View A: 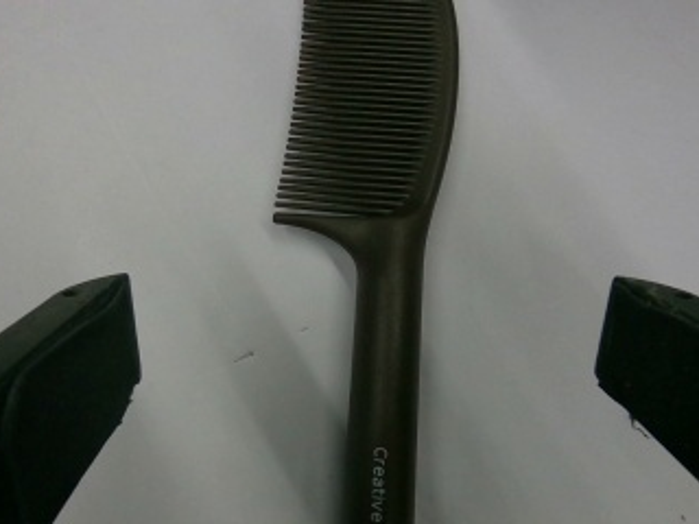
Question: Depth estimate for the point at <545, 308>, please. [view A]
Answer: 15cm.

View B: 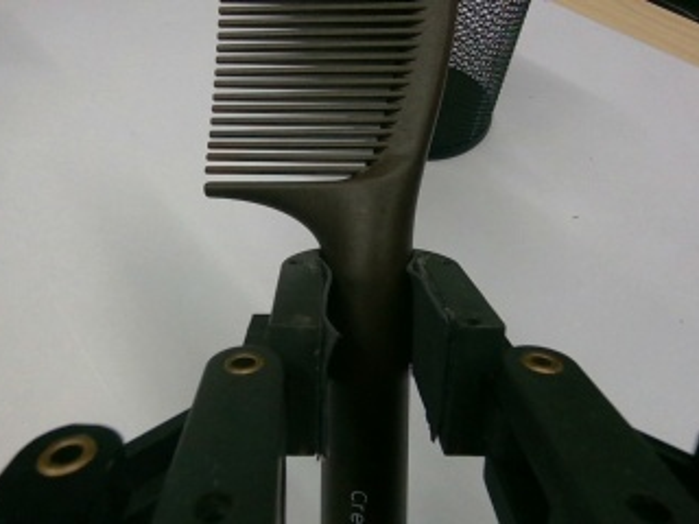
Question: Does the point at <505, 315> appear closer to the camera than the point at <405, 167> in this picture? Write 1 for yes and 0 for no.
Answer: 0

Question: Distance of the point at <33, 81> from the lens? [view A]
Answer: Looks like 15cm.

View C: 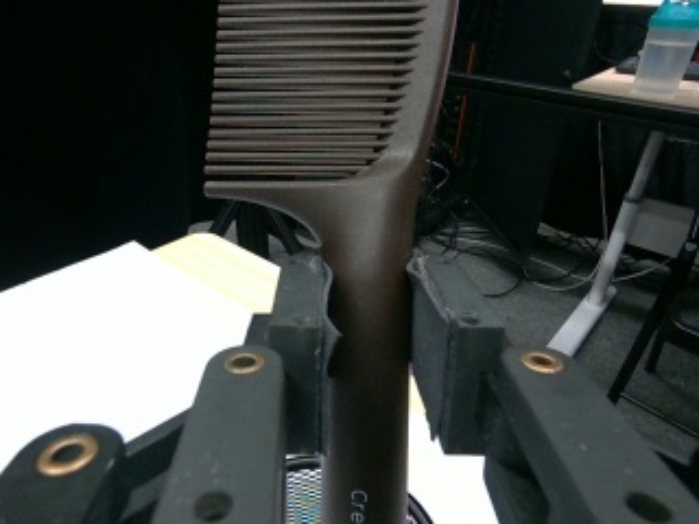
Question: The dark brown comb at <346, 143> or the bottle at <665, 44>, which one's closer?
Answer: Looks like the dark brown comb.

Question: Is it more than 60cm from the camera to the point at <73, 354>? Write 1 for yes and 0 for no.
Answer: 0

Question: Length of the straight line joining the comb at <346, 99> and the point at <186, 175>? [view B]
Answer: Somewhere around 17cm.

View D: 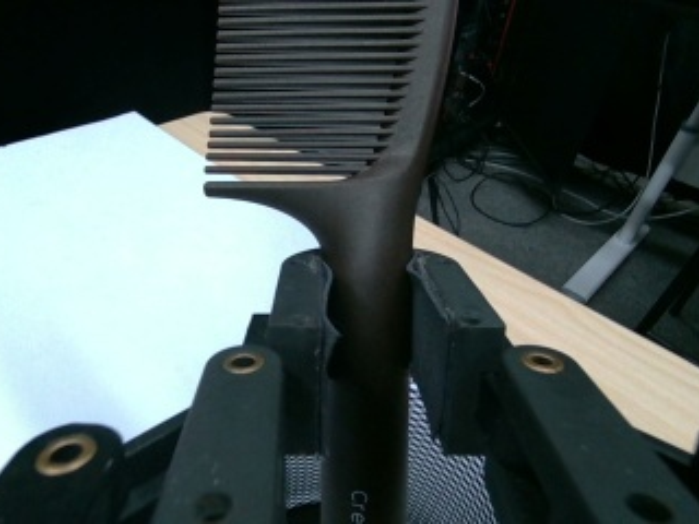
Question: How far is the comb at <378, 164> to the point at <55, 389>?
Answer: I'd say 21cm.

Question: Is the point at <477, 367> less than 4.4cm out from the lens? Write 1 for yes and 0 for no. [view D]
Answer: 0

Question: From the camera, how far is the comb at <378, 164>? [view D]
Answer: It's roughly 10cm from the lens.

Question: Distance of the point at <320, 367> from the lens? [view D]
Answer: It's 8cm away.

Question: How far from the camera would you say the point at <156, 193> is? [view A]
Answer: The depth is 15cm.

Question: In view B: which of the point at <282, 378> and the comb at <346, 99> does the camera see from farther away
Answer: The comb at <346, 99>, it's more distant.

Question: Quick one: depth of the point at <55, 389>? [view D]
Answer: About 22cm.

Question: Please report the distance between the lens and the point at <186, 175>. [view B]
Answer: It's 25cm away.

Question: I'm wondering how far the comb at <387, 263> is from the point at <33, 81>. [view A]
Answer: They're about 13cm apart.

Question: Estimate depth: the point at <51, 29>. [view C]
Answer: Estimated at 71cm.

